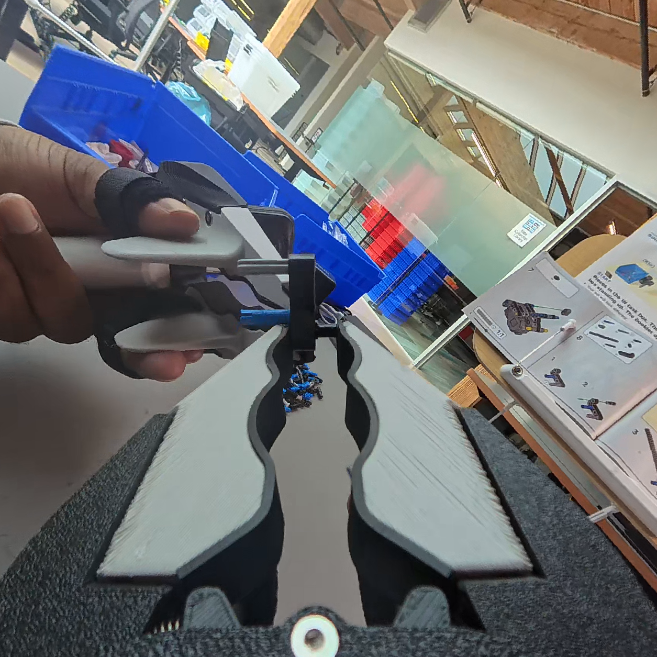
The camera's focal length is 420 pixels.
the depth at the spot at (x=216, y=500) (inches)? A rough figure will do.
The depth is 3 inches.
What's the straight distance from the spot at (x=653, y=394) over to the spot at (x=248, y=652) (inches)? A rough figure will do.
It comes to 20 inches.
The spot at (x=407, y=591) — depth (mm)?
That's 66 millimetres.
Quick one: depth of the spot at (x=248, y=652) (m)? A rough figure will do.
Estimated at 0.05 metres.
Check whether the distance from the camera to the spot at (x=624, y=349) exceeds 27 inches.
No
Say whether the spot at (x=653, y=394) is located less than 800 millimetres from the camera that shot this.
Yes
